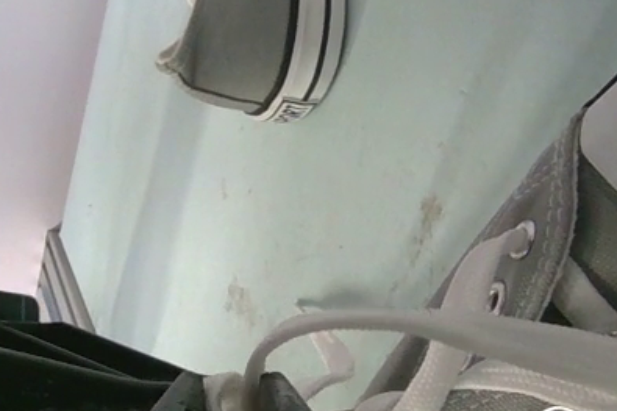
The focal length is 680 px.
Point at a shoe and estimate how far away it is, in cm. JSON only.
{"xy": [252, 58], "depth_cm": 28.4}
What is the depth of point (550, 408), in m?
0.143
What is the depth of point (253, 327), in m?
0.354
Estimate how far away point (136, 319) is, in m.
0.512
